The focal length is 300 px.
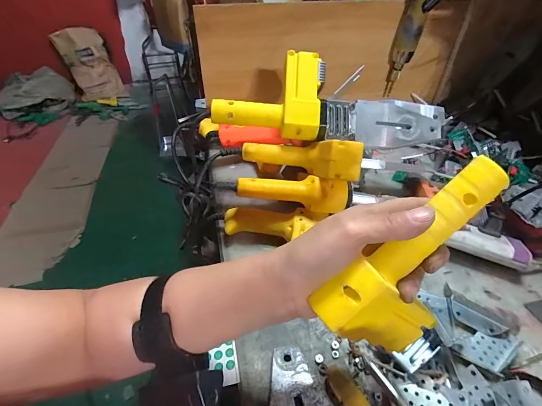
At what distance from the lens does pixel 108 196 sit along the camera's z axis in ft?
5.47

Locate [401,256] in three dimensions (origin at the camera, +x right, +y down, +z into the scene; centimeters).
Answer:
(9.0, 3.7, 20.2)

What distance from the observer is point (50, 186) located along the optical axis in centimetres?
169.8

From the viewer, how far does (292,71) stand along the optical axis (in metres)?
0.40

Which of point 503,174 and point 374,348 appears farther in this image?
point 374,348

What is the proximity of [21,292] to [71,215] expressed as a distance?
5.291ft

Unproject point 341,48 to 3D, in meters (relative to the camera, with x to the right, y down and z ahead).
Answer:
(0.143, -0.314, 0.601)

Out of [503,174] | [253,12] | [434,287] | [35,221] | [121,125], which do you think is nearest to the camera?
[503,174]

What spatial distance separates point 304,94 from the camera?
405 millimetres

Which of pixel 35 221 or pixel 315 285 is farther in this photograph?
pixel 35 221

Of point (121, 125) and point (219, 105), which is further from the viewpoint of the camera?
point (121, 125)

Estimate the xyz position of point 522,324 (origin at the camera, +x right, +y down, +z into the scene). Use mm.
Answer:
(301, 145, 353)

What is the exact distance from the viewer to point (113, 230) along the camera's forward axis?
159.0 centimetres

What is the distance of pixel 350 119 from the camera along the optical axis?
1.405 ft

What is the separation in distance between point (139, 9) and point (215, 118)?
8.418 feet

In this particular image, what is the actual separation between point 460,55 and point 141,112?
2185 mm

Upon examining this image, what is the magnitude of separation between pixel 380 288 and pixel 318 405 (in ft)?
0.53

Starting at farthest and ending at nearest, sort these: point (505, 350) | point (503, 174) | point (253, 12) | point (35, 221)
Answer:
point (35, 221), point (253, 12), point (505, 350), point (503, 174)

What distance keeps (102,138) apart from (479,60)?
2167 millimetres

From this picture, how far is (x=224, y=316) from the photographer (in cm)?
22.7

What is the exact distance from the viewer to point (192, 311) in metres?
0.23

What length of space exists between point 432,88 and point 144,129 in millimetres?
1823

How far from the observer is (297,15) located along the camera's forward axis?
1.750 feet
